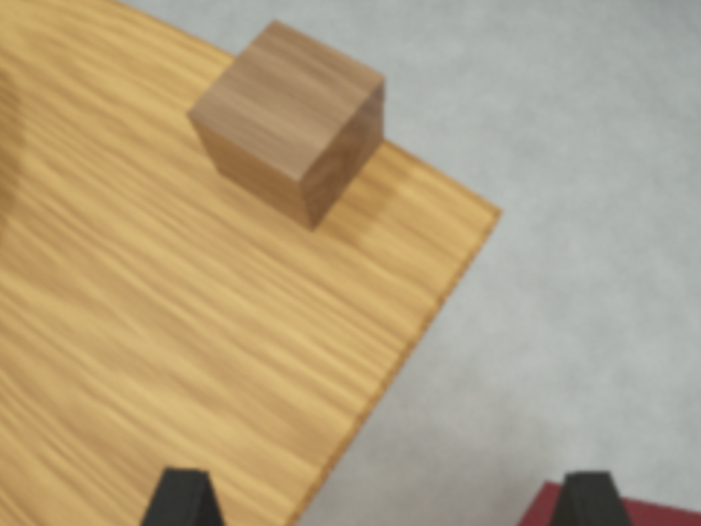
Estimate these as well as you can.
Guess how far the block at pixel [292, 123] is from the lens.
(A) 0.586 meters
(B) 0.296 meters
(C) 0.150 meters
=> (C) 0.150 meters
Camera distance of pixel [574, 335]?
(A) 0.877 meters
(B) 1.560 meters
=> (A) 0.877 meters
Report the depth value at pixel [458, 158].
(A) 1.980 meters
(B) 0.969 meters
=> (B) 0.969 meters
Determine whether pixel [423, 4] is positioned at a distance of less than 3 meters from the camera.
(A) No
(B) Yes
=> (B) Yes
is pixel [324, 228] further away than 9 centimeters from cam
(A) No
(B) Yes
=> (B) Yes
